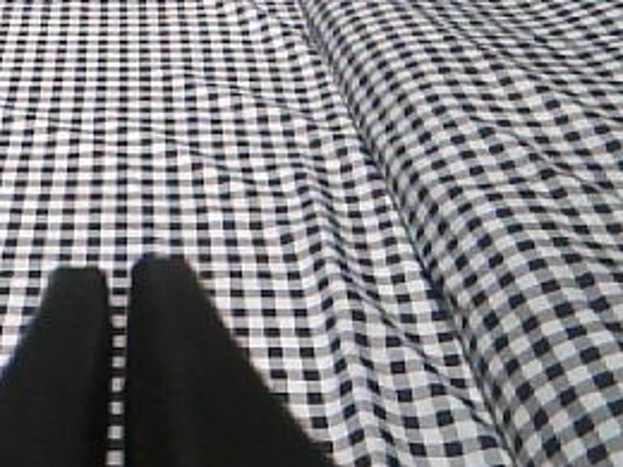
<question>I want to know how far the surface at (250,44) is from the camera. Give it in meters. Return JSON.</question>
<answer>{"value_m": 1.165}</answer>
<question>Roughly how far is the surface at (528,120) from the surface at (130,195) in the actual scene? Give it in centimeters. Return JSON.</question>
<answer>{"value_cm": 30.9}</answer>
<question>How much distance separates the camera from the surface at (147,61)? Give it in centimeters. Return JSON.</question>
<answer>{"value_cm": 112.8}</answer>
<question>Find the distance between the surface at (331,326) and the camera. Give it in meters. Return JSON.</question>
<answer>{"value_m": 0.819}</answer>
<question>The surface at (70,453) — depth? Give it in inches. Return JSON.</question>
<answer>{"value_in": 3.7}</answer>
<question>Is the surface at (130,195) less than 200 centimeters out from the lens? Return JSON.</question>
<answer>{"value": true}</answer>
